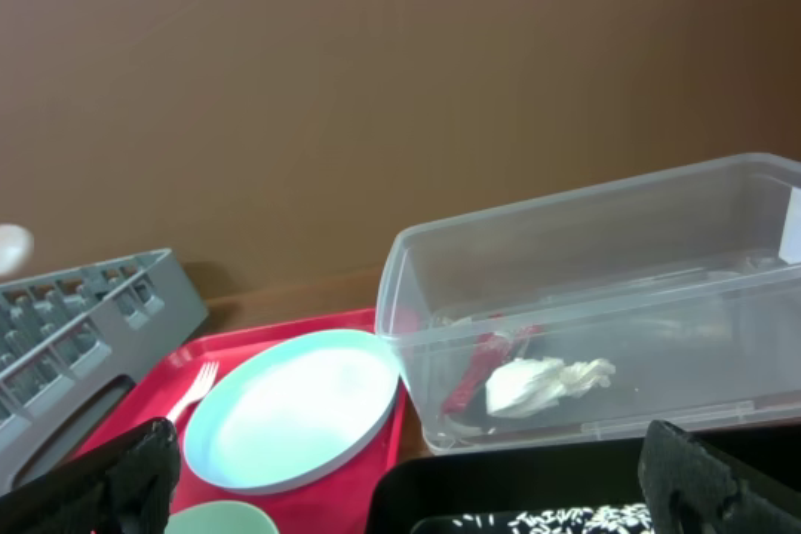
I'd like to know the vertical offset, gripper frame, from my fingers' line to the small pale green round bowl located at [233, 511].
Down: 16.7 centimeters
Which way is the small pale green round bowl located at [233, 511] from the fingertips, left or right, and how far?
Left: 10.0 centimeters
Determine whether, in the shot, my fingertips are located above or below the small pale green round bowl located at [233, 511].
Above
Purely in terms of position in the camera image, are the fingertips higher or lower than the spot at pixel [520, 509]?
Higher
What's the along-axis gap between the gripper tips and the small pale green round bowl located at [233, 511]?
11.5 centimeters
